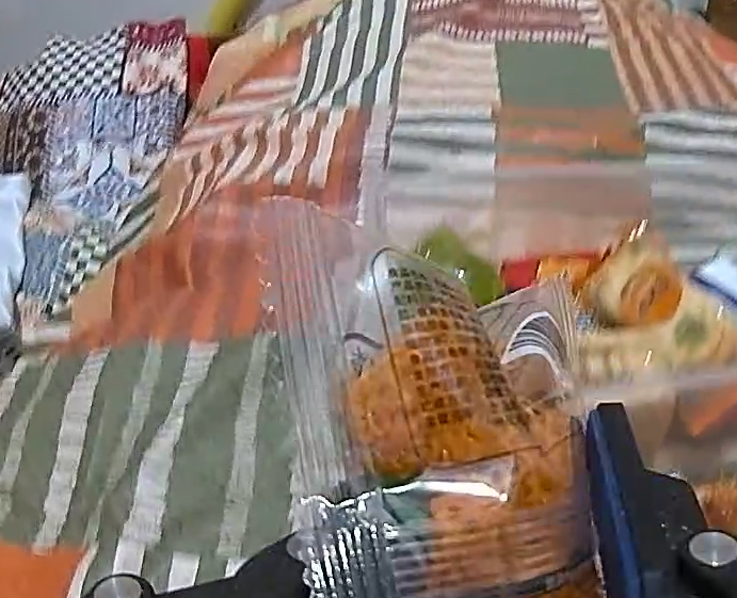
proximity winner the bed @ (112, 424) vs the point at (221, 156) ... The bed @ (112, 424).
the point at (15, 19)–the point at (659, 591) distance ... 185.6 cm.
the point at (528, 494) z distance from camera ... 9.0 cm.
